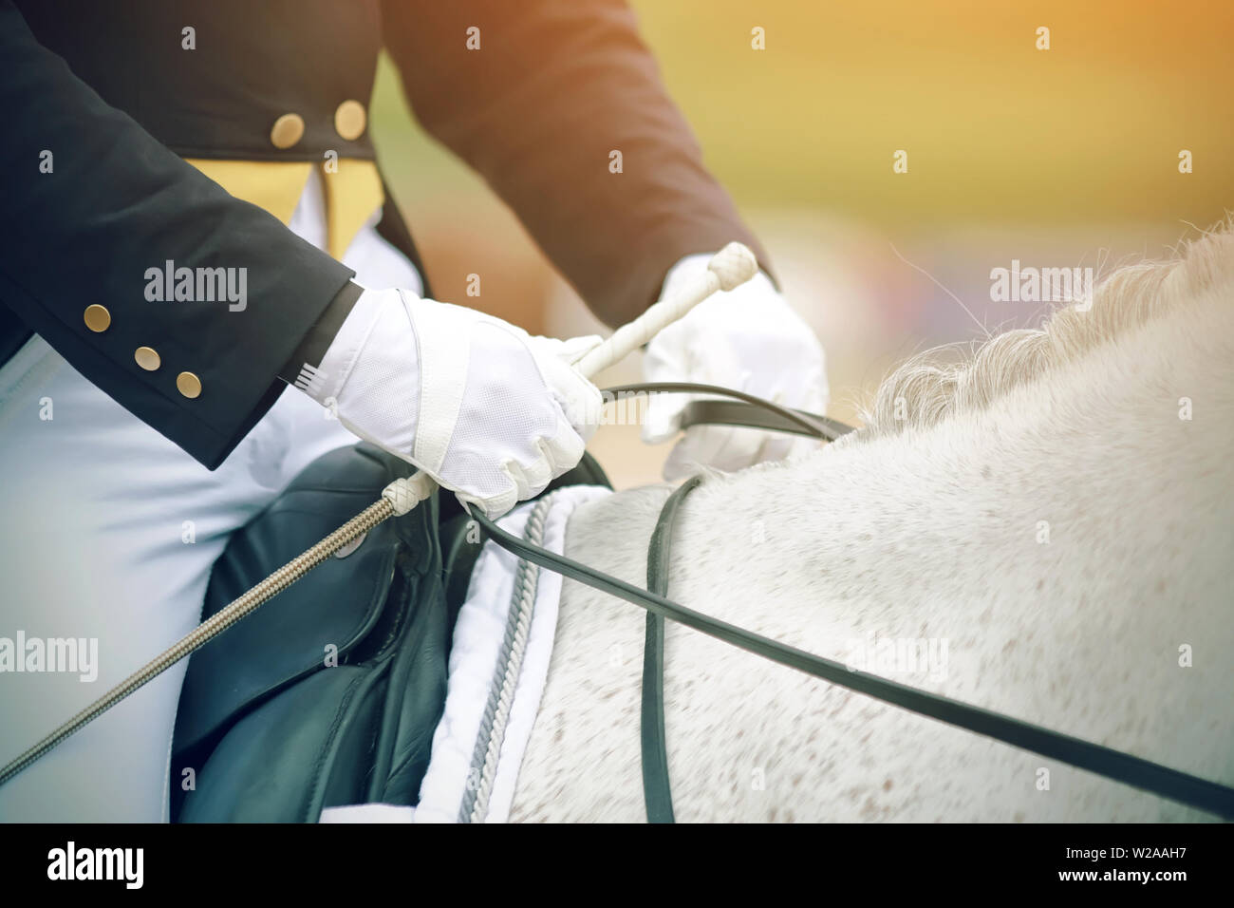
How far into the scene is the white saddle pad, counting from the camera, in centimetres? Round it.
54
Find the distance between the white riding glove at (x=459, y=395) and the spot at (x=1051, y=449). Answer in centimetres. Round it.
29
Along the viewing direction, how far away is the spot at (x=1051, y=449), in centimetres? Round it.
49
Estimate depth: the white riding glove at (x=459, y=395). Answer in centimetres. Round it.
55
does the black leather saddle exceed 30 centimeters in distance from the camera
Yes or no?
yes
